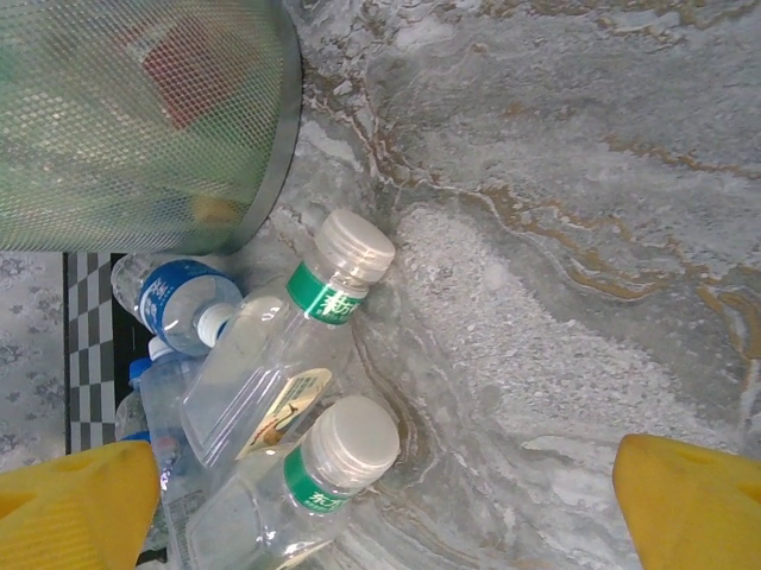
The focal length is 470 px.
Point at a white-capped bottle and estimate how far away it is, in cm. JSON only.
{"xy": [281, 507], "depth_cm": 23.2}
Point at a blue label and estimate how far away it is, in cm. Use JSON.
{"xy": [173, 273], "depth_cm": 32.2}
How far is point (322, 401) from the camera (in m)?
0.288
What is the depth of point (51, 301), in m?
0.643
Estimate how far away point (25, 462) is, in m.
0.613
